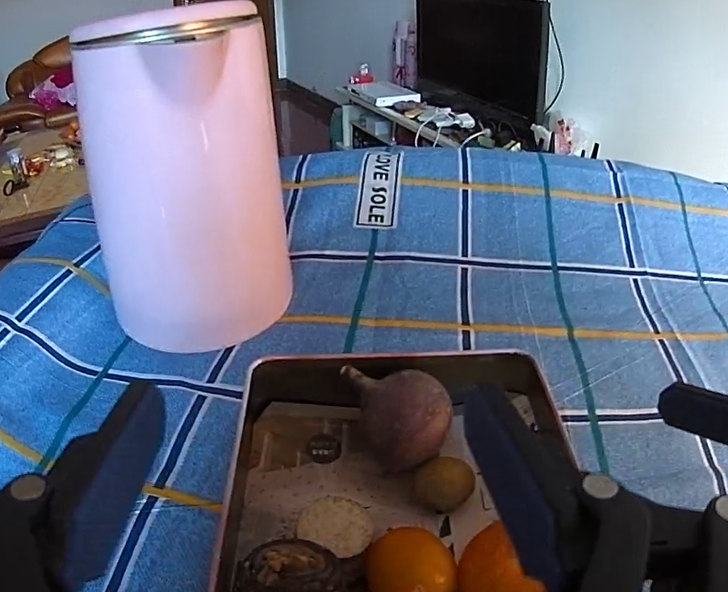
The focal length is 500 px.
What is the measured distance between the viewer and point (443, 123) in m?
1.83

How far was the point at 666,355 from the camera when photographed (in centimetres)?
31.4

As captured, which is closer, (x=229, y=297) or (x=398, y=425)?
(x=398, y=425)

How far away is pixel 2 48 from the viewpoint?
2.78 metres

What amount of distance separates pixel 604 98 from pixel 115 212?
165.6cm

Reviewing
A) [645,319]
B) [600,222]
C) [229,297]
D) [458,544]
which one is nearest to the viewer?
[458,544]

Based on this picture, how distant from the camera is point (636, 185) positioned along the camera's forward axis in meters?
0.43

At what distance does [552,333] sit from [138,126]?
30.0 centimetres

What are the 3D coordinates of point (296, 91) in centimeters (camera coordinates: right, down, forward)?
(-56.1, -175.9, 397.5)

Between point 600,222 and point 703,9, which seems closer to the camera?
point 600,222

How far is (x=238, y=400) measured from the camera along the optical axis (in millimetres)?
282

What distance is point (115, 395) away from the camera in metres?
0.28

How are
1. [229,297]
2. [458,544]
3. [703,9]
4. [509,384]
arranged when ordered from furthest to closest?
[703,9] → [229,297] → [509,384] → [458,544]

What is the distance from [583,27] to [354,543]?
5.819 feet

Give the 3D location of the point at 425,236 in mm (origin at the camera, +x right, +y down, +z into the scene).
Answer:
(53, -50, 418)

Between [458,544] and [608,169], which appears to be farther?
[608,169]

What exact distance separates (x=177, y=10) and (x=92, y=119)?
80 mm

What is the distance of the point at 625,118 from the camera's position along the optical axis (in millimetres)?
1402

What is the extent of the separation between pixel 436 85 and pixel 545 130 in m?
0.71

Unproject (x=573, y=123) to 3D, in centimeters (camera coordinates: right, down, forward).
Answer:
(76.6, -60.0, 158.4)

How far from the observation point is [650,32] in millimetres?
1185

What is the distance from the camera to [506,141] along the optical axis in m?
1.60

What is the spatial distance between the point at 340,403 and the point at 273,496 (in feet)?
0.22
